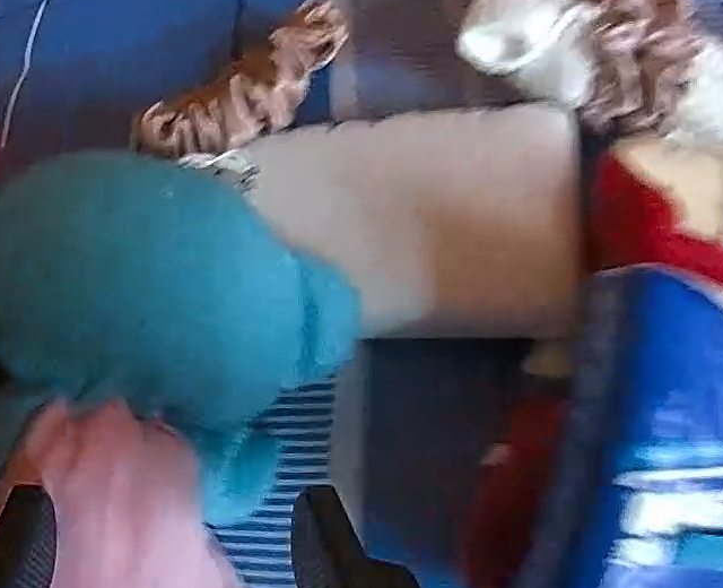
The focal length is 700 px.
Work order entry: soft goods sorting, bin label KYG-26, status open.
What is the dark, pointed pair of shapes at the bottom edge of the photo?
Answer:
They look like the fingers of the gripper.
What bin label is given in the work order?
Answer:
KYG-26
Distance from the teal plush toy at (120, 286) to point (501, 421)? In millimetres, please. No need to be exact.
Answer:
89 mm.
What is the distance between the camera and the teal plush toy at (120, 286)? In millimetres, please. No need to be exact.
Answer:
122 mm.
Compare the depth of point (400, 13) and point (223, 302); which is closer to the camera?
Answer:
Point (223, 302).
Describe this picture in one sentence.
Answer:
A blurry close-up shows a rounded teal object and something pink near two dark gripper fingers, with a pale panel, ruffled brownish fabric, and blue and red items around them.
